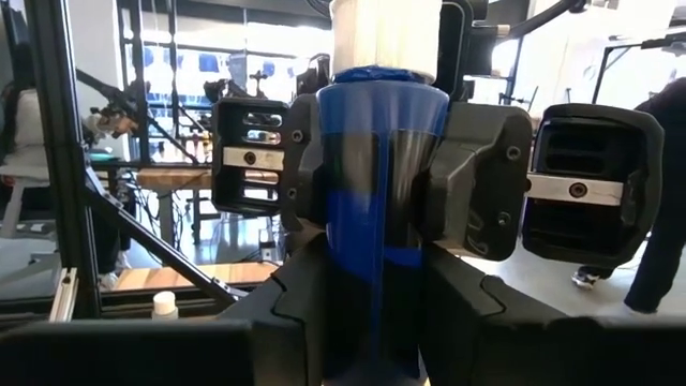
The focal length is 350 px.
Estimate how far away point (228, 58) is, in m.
4.026
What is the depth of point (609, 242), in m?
0.140
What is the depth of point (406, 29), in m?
0.081
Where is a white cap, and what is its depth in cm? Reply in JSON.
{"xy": [384, 28], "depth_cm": 8.0}
